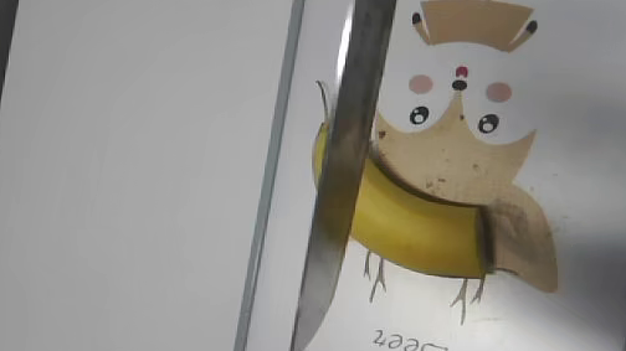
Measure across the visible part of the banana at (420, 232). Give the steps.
Real size ≈ 3.6 cm
Opposite edges: (405, 266), (435, 201)
Size in pixels = √((435 - 405)² + (266 - 201)²) = 72 px
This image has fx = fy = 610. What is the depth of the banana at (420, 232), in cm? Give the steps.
Depth = focal length · real size / size in pixels = 610 · 3.6 / 72 = 30.5 cm
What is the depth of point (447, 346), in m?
0.326
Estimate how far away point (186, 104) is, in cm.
38.7
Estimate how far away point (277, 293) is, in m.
0.361
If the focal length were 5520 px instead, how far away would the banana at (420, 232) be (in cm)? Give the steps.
Depth = focal length · real size / size in pixels = 5520 · 3.6 / 72 = 276.0 cm
